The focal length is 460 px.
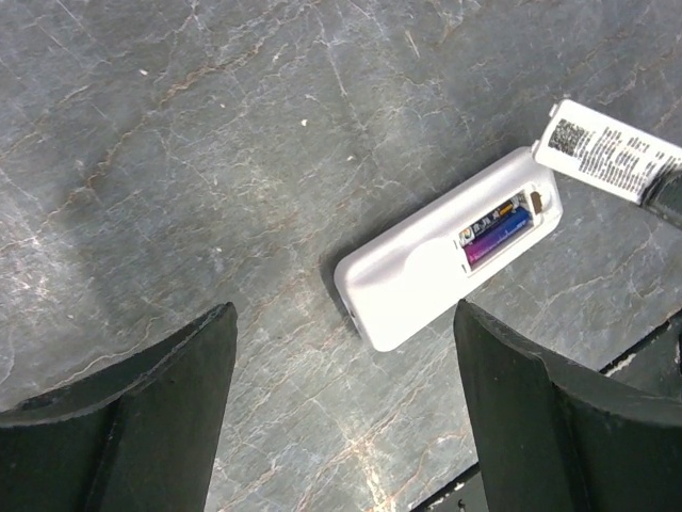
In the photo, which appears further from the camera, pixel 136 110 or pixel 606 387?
pixel 136 110

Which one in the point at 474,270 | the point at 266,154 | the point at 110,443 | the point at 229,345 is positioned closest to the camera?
the point at 110,443

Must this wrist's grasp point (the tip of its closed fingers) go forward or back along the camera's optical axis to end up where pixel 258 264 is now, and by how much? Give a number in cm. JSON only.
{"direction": "forward", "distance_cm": 4.7}

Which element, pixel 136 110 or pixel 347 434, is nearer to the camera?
pixel 136 110

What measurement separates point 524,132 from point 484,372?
0.576 feet

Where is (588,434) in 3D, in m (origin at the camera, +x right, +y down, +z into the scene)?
(0.037, 0.027, 0.067)

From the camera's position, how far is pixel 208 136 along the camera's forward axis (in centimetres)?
17.9

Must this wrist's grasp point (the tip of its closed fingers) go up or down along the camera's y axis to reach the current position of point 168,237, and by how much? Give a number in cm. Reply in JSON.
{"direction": "up", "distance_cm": 2.7}

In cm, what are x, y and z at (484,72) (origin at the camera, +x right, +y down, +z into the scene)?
(7.3, -9.3, 23.0)

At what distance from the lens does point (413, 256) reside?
0.204m

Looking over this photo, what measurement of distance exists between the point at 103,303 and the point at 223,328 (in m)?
0.070

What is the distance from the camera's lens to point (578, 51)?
0.839 ft

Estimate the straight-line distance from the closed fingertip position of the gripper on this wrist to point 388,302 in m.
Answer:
0.057

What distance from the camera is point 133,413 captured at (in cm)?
7.6

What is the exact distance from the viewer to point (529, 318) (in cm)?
27.5

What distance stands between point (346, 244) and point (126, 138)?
0.100 meters

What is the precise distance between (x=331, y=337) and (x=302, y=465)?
0.065m

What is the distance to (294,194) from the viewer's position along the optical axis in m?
0.198

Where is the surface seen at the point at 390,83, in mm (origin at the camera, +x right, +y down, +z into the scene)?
(23, -79, 209)

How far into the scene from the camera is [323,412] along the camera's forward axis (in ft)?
0.730

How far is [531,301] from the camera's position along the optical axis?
0.273 meters

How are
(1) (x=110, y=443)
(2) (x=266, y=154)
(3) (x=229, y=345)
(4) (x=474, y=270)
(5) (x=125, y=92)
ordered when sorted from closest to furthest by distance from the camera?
(1) (x=110, y=443) < (3) (x=229, y=345) < (5) (x=125, y=92) < (2) (x=266, y=154) < (4) (x=474, y=270)

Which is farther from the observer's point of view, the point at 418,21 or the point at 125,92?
the point at 418,21

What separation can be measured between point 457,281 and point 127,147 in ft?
0.492

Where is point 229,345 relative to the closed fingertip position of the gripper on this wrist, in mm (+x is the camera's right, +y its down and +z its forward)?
(-35, 7, -11)

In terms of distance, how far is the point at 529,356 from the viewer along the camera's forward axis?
96 mm

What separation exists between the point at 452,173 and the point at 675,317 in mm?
249
